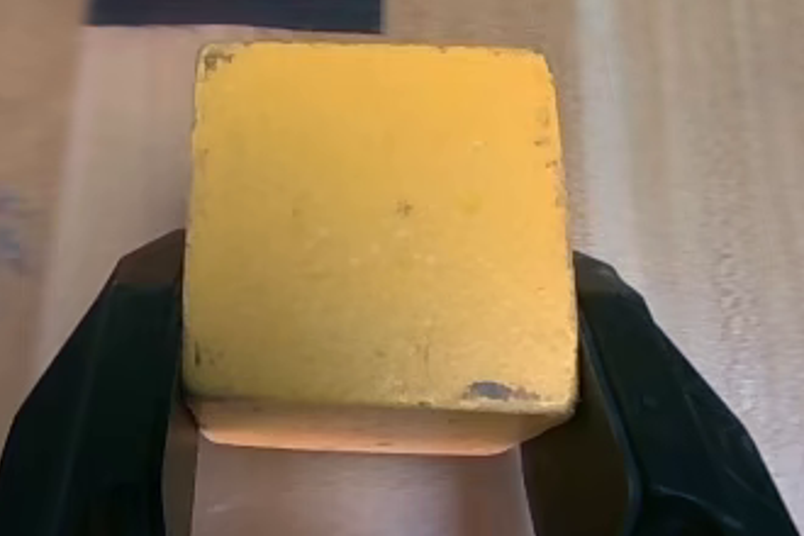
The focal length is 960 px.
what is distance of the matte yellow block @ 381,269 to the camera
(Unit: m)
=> 0.092 m
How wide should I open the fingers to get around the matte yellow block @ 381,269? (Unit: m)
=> 0.037 m
